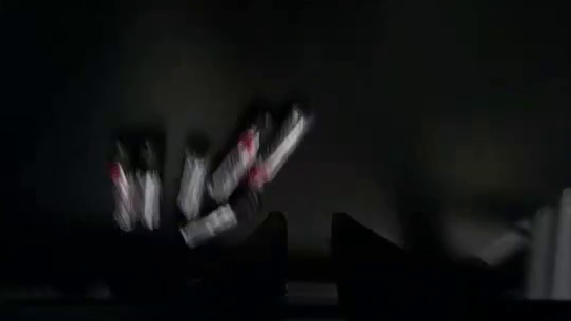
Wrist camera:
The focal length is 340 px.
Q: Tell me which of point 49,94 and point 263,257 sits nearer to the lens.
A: point 263,257
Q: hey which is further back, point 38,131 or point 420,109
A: point 420,109
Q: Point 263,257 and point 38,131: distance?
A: about 10.5 centimeters
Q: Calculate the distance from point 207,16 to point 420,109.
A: about 9.6 centimeters
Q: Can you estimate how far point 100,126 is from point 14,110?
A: about 2.8 centimeters
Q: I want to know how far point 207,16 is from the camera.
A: about 10.6 centimeters
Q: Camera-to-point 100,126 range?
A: about 12.5 centimeters
